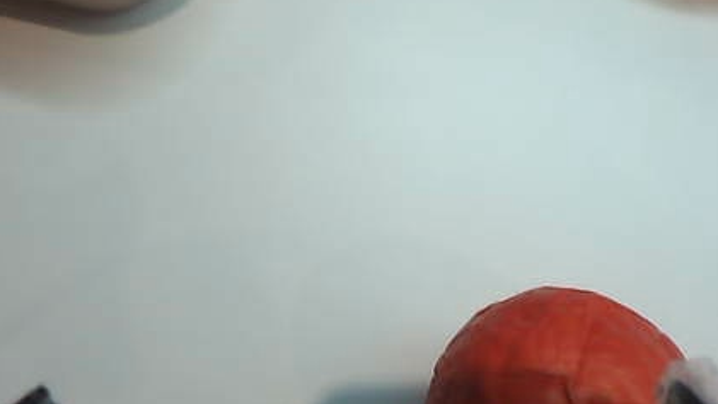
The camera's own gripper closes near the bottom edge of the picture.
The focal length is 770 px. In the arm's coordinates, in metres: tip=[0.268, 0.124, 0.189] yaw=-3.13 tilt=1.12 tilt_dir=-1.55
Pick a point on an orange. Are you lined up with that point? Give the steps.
Orange: at (548, 398)
Going straight down, the gripper lands: below the picture
Error right in the picture ≈ 0.032 m
Error up in the picture ≈ 0.019 m
Picture right, in the arm's axes = (cos(yaw), sin(yaw)) = (cos(-3.13), sin(-3.13)) = (-1.000, -0.012)
Picture up, in the arm's axes = (-sin(yaw), cos(yaw)) = (0.012, -1.000)
Move = error right * picture right + error up * picture up = 0.032 * (-1.000, -0.012) + 0.019 * (0.012, -1.000) = (-0.032, -0.019) m
New position = tip + move = (0.268, 0.124) + (-0.032, -0.019) = (0.236, 0.105) m
Distance to move = sqrt((-0.032)^2 + (-0.019)^2) = 0.037 m
Lined up (within 0.02 m)? 0.037 >= 0.02, so no
